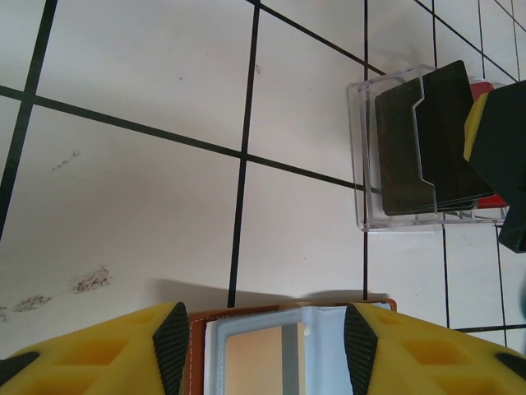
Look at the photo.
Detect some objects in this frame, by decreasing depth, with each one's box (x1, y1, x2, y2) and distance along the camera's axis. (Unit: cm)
1. clear plastic box: [348, 65, 507, 231]; 23.0 cm
2. black card: [375, 61, 493, 216]; 20.4 cm

